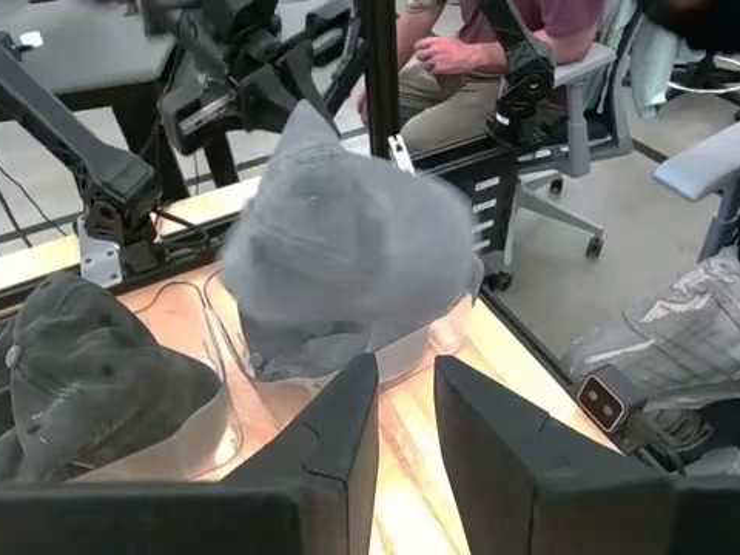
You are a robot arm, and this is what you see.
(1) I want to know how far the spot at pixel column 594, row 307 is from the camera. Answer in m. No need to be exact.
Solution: The depth is 1.62 metres.
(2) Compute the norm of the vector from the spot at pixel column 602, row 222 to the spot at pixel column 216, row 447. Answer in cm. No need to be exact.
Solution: It comes to 181 centimetres.
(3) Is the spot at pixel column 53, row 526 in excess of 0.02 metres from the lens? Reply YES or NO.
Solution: YES
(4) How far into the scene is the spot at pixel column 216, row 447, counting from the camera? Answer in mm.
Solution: The depth is 478 millimetres.
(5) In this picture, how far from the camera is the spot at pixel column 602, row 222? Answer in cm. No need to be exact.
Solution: Looks like 192 centimetres.
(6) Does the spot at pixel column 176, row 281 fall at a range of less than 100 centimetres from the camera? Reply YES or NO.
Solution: YES
